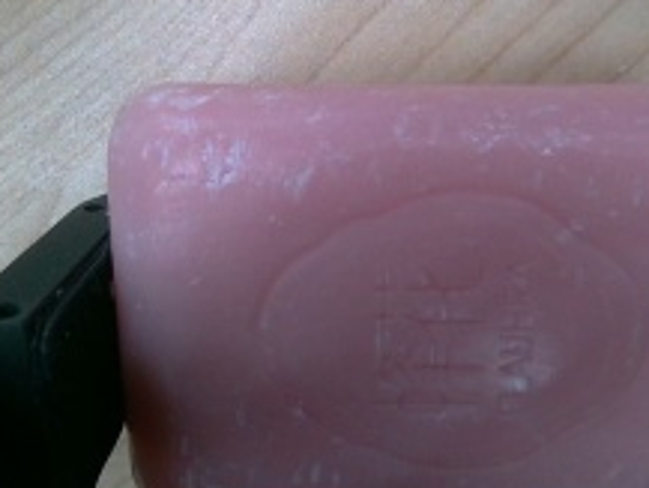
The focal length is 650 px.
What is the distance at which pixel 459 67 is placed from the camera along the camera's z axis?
92 millimetres

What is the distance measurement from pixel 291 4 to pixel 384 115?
3.6 cm

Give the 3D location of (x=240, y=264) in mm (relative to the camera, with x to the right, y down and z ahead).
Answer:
(-8, 2, 67)

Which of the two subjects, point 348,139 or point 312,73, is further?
point 312,73

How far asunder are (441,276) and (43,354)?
4.1 cm

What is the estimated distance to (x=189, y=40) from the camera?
0.094 m

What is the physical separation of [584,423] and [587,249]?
20mm

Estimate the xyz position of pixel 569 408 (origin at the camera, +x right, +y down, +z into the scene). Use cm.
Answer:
(2.6, 1.8, 6.9)

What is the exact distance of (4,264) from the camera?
0.344ft

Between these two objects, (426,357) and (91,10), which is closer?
(426,357)

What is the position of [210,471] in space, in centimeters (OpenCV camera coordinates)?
(-1.3, 2.5, 7.5)

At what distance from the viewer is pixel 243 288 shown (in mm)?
68

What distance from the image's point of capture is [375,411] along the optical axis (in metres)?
0.071

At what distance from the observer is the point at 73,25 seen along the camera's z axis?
95 mm

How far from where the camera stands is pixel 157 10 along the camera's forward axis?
0.305ft

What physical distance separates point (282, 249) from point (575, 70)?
0.176ft

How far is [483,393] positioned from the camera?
69mm

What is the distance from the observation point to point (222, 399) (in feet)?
0.237

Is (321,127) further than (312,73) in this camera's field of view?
No
